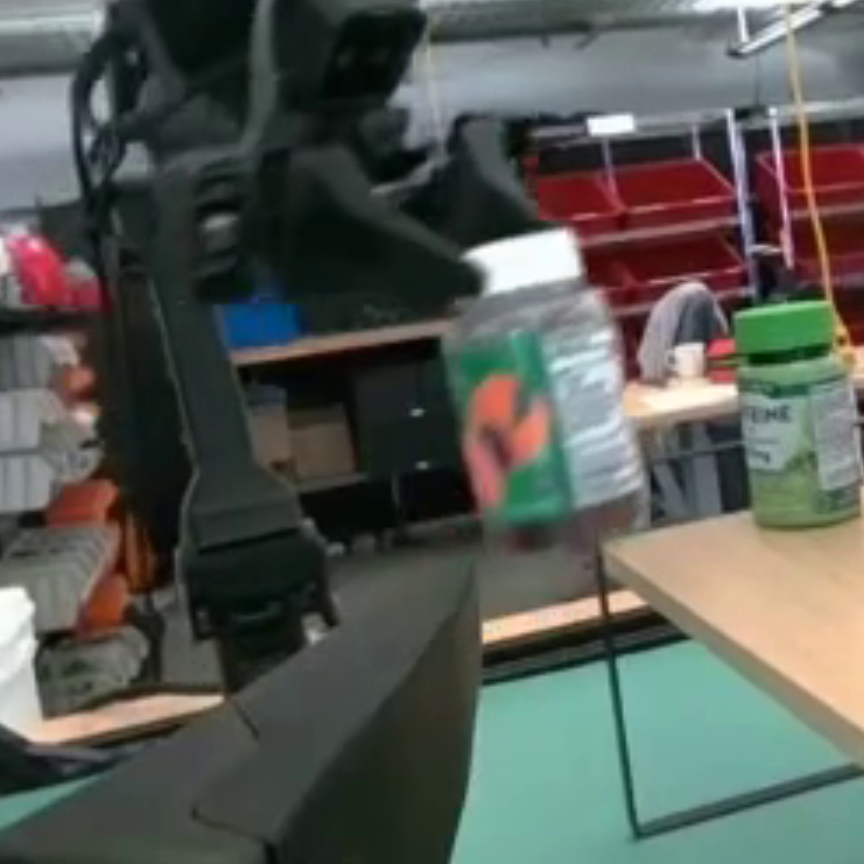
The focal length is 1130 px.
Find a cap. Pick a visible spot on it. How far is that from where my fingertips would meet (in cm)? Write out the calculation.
Where the fingertips would meet: at (709, 600), depth ≈ 10.9 cm
Cap: at (529, 260), depth ≈ 41.0 cm
Ahead = object depth - fingertip depth = 41.0 - 10.9 = 30.1 cm
Right of the fingertips ≈ -3.6 cm
Down from the fingertips ≈ -7.2 cm
Straight-line distance = √(ahead² + right² + down²) = √(30.1² + (-3.6)² + (-7.2)²) = 31.2 cm
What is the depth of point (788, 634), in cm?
36.7
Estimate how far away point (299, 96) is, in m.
0.458
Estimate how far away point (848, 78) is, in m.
5.281
